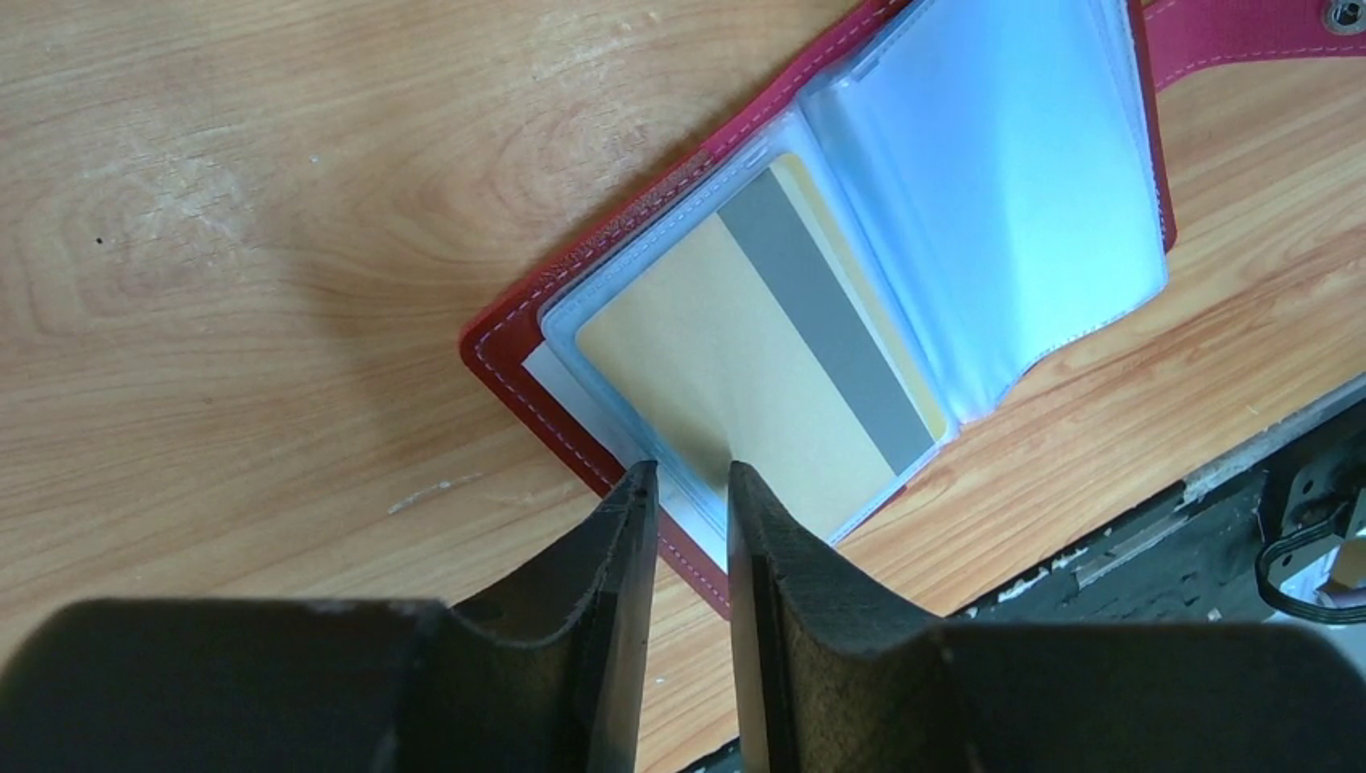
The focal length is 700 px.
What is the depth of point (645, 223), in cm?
12.7
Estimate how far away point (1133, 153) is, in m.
0.160
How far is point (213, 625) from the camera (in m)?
0.032
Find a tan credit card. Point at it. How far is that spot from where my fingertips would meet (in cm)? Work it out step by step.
Where the fingertips would meet: at (689, 475), depth ≈ 14.9 cm
Tan credit card: at (746, 347), depth ≈ 14.2 cm
Forward = object depth - fingertip depth = 14.2 - 14.9 = -0.7 cm
Right of the fingertips ≈ 1.2 cm
Down from the fingertips ≈ -2.7 cm
Distance = sqrt(forward^2 + right^2 + down^2) = sqrt((-0.7)^2 + 1.2^2 + (-2.7)^2) = 3.0 cm
